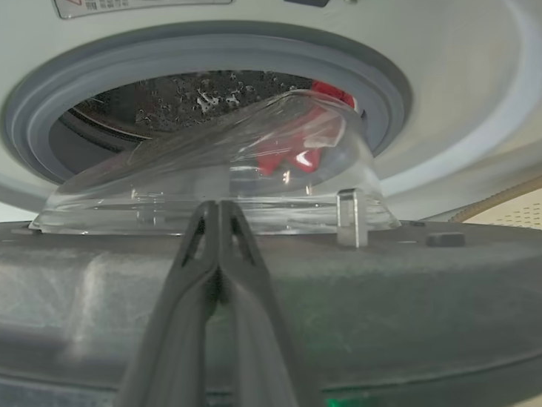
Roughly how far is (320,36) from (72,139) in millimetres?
245

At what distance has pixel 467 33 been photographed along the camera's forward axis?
196 millimetres

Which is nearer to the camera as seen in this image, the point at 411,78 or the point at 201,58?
the point at 201,58

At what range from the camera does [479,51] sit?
0.688ft

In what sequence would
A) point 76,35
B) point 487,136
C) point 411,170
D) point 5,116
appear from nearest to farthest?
point 76,35, point 5,116, point 487,136, point 411,170

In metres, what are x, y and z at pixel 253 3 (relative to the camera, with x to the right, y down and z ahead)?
(-0.008, -0.089, 0.165)

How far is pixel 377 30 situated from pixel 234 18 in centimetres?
7.0

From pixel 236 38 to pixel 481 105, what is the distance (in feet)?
0.584

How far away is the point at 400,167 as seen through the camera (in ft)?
1.266

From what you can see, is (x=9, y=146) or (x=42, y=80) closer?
(x=42, y=80)

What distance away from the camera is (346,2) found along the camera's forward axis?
170mm

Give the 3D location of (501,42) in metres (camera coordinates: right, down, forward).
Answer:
(0.113, -0.080, 0.202)

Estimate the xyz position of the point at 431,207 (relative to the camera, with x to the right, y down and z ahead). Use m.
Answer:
(0.186, 0.005, 0.475)

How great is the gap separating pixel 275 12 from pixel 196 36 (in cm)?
3.9

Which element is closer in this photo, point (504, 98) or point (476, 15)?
point (476, 15)

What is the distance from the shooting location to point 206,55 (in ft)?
0.597

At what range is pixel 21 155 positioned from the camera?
26.4 centimetres

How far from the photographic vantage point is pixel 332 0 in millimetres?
168

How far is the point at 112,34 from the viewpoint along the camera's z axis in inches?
6.71

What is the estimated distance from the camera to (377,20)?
0.183m

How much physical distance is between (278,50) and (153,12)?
64 mm

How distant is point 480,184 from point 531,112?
0.148m

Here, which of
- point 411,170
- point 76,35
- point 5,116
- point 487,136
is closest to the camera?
point 76,35
